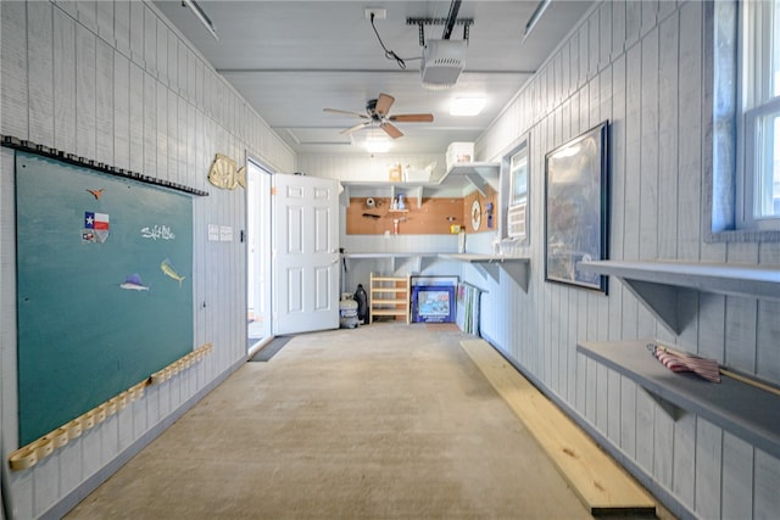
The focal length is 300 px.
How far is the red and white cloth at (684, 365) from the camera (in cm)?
113.3
